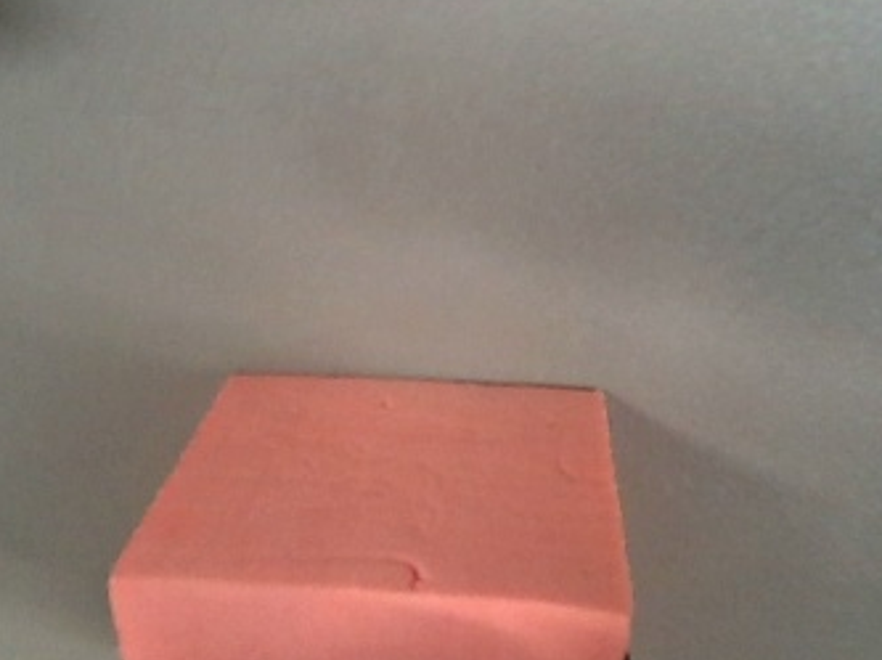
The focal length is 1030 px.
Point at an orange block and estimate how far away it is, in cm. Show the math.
Location: (372, 581)
Edges: (123, 658), (623, 658)
Size in the image = 623 - 123 = 500 px
True size ≈ 5.9 cm
Distance = focal length · true size / size in the image = 1030 · 5.9 / 500 = 12.2 cm
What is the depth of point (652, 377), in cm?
16.8
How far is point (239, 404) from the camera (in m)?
0.158
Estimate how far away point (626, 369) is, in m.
0.168
